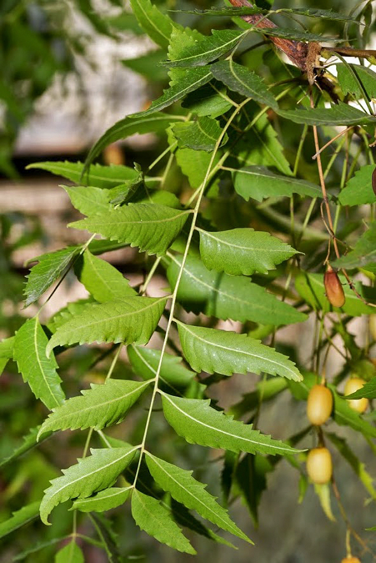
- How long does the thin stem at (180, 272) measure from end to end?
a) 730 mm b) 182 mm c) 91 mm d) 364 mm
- b
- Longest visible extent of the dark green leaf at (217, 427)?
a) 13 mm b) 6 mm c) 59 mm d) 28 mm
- c
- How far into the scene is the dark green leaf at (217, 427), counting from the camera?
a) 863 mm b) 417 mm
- b
